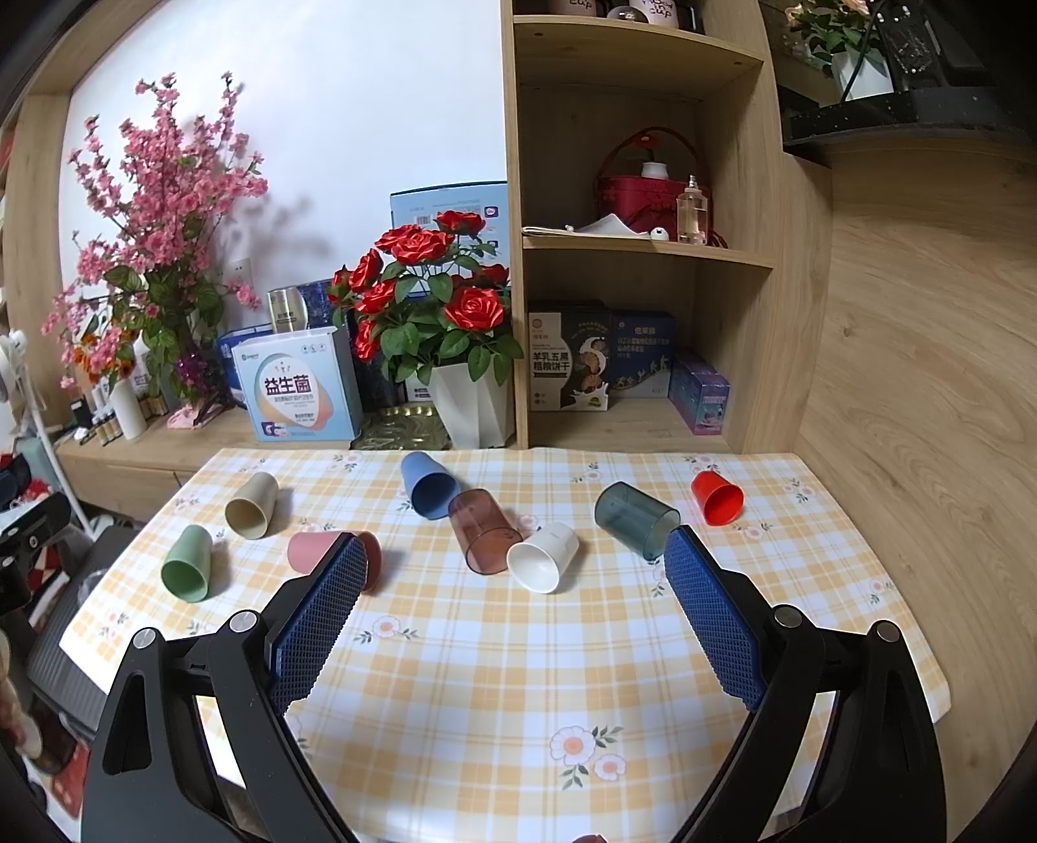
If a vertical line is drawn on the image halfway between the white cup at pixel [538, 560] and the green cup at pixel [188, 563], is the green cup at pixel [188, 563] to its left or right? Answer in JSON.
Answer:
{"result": "left"}
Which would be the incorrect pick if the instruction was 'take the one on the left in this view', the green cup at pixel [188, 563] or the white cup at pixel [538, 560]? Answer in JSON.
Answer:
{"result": "the white cup"}
